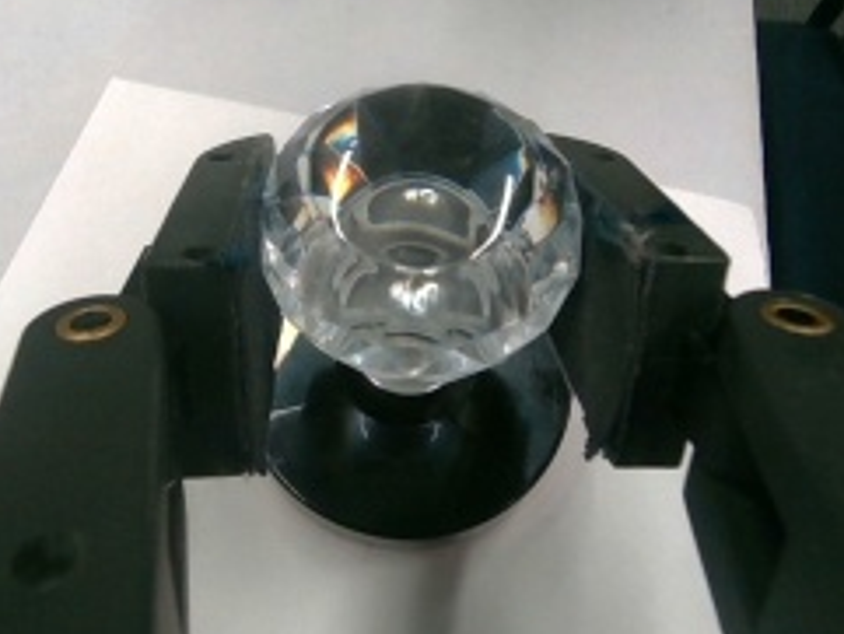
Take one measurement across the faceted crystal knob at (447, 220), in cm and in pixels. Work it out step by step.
Physical span ~ 3.5 cm
Endpoints: (273, 292), (568, 171)
Apparent span = sqrt((568 - 273)**2 + (292 - 171)**2) = 319 px
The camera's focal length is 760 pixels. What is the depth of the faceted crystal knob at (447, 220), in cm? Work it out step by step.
Distance = focal length * physical span / apparent span = 760 * 3.5 / 319 = 8.3 cm
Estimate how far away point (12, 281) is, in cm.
14.6
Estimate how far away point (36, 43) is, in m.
0.18
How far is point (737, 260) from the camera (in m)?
0.15
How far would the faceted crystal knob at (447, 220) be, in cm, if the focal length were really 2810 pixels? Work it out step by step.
Distance = focal length * physical span / apparent span = 2810 * 3.5 / 319 = 30.8 cm
